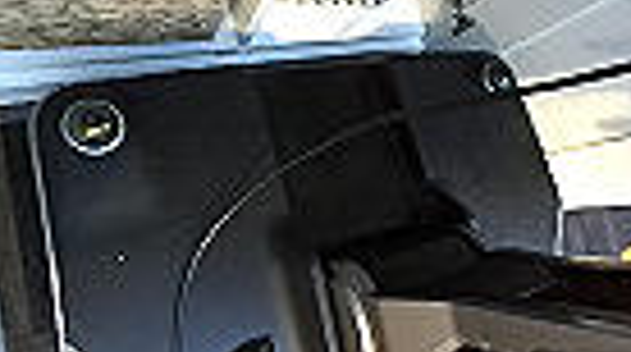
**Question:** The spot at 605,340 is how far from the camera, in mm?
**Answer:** ~187 mm

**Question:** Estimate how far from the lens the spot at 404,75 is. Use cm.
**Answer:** ~57.1 cm

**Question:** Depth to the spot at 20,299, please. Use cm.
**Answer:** ~58.3 cm

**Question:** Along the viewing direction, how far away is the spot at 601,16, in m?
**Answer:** ~0.571 m

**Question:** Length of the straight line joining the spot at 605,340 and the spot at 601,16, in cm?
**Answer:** ~55.7 cm

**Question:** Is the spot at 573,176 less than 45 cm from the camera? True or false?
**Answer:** False

